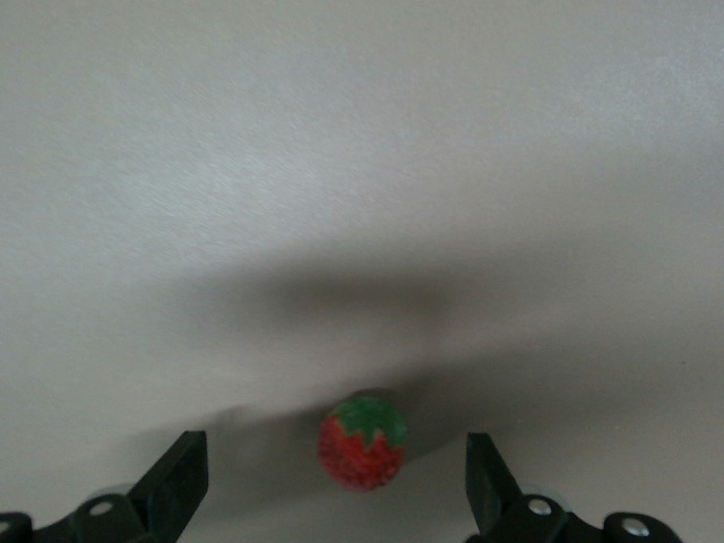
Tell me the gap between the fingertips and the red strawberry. About 2.3 centimetres
